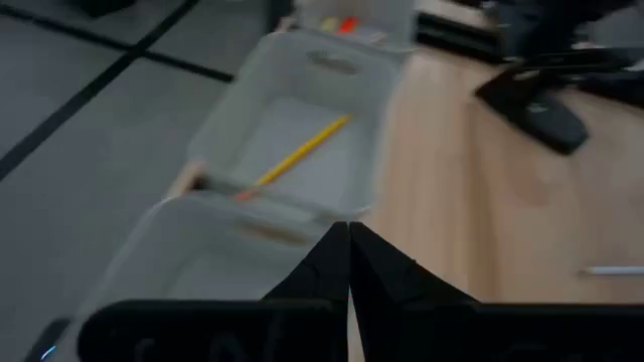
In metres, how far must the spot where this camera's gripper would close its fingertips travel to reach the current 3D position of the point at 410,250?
0.209

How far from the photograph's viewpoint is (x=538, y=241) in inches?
13.05

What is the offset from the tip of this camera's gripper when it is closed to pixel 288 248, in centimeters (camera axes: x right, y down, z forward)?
(-3.5, 2.7, 12.1)

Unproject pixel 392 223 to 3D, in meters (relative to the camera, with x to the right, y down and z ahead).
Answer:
(0.067, 0.039, 0.315)

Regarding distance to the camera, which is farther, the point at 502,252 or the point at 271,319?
the point at 502,252

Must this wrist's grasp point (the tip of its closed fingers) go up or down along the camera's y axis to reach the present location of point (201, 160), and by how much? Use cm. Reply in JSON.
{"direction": "up", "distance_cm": 3.7}

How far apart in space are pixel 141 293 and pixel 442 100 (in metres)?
0.411

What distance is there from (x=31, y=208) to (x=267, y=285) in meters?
1.275

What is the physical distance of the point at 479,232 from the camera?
1.073ft

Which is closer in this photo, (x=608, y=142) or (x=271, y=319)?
(x=271, y=319)

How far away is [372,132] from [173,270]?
0.246 metres

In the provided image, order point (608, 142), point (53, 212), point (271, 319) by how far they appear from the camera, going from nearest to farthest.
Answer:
point (271, 319) < point (608, 142) < point (53, 212)

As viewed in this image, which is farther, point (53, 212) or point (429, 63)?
point (53, 212)

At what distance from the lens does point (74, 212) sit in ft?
3.672

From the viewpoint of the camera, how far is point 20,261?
1.003 m

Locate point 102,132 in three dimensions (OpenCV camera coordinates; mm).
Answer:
(-912, -213, 1327)

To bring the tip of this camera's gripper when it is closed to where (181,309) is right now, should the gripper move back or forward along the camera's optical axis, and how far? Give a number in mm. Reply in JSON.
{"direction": "back", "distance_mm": 75}

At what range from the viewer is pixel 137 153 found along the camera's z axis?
4.258 feet

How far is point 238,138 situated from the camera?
1.042 feet

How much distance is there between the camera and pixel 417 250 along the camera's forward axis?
0.993ft

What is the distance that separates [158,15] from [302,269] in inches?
88.53

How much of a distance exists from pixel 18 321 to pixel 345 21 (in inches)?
46.40

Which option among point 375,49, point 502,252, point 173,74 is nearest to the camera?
point 502,252

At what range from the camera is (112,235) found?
1.094 m

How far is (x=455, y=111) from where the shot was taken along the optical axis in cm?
43.5

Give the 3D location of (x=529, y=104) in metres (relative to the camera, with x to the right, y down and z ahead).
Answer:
(0.283, -0.110, 0.444)

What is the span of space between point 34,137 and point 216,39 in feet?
3.247
